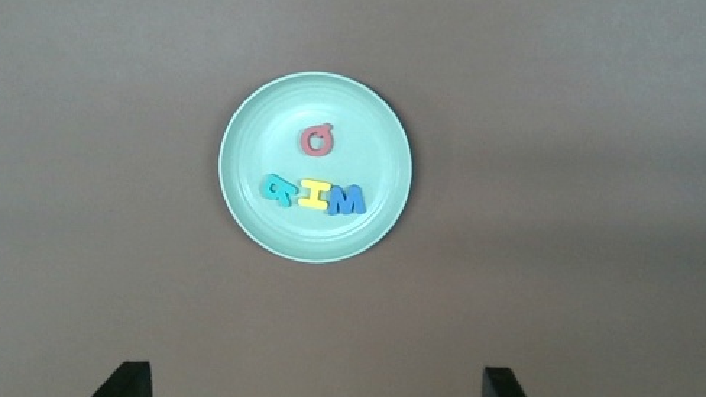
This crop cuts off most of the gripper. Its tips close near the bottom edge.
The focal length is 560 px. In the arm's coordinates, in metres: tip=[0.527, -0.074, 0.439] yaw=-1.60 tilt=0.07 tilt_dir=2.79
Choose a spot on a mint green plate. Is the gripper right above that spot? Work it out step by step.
Mint green plate: at (369, 158)
Where the gripper would land: (352, 177)
Gap right in the picture ≈ 0.017 m
Gap up in the picture ≈ 0.021 m
Picture right, in the arm's axes = (cos(yaw), sin(yaw)) = (cos(-1.60), sin(-1.60)) = (-0.029, -1.000)
Picture up, in the arm's axes = (-sin(yaw), cos(yaw)) = (1.000, -0.029)
Move = gap right × picture right + gap up × picture up = 0.017 × (-0.029, -1.000) + 0.021 × (1.000, -0.029) = (0.021, -0.018) m
New position = tip + move = (0.527, -0.074) + (0.021, -0.018) = (0.548, -0.092) m
Length of the move = √(0.021² + (-0.018)²) = 0.028 m
Lined up (within 0.02 m)? 0.028 ≥ 0.02, so no
